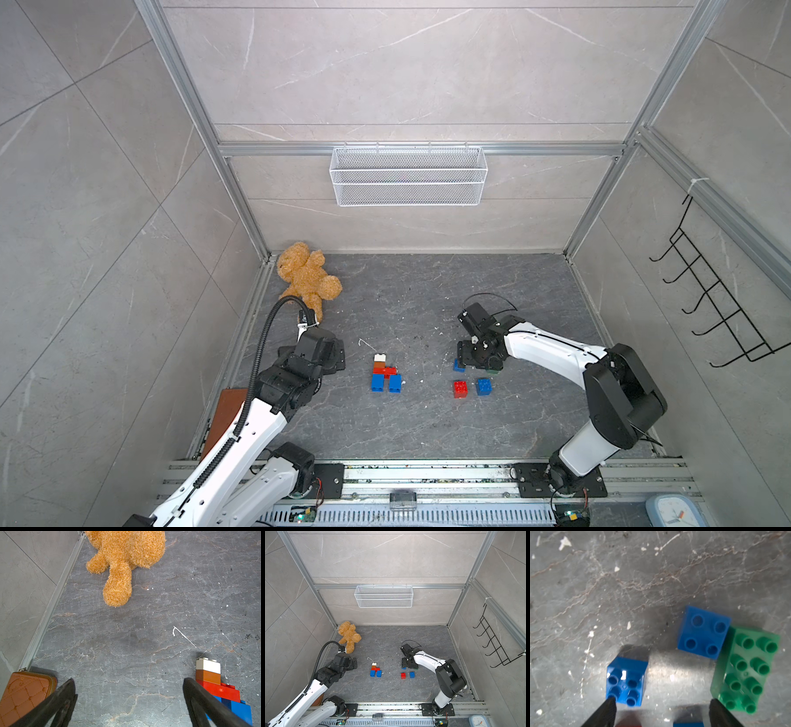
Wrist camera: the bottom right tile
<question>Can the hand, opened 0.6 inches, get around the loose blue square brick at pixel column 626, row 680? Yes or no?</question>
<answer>no</answer>
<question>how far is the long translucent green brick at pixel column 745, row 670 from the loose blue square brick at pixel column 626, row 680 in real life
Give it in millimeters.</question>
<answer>Straight line: 95 millimeters.</answer>
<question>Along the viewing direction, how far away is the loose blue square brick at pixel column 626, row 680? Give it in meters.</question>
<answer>About 0.108 meters.</answer>
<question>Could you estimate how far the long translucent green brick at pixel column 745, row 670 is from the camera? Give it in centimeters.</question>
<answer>10.1 centimeters, roughly.</answer>
